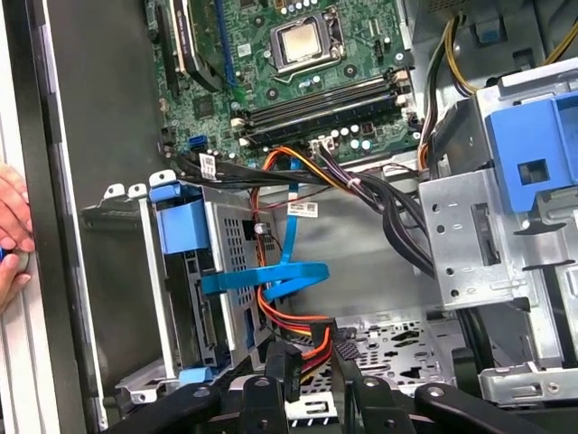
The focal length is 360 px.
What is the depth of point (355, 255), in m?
0.34
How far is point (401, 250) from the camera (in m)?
0.21
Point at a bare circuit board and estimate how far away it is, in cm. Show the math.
Pixel: (257, 76)
Opposite edges: (158, 83), (408, 83)
Span in the image = 408 - 158 = 250 px
Physical span ≈ 25.0 cm
Distance from the camera = focal length × physical span / span in the image = 360 × 25.0 / 250 = 36.0 cm
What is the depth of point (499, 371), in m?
0.16
